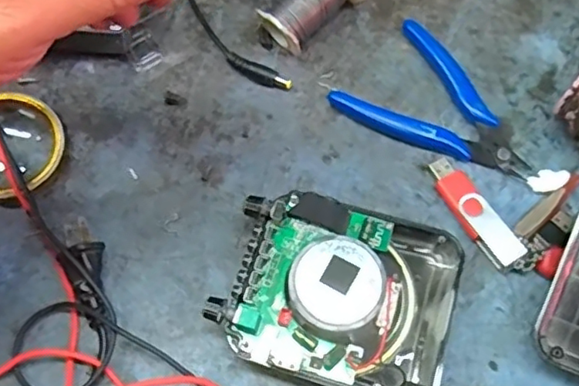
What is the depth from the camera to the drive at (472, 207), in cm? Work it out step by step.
Edges: (430, 163), (515, 264)
Actual span across the view ≈ 7.6 cm
Span in the image = √((515 − 430)² + (264 − 163)²) = 132 px
Focal length ≈ 590 px
Depth = focal length × actual span / span in the image = 590 × 7.6 / 132 = 34.0 cm
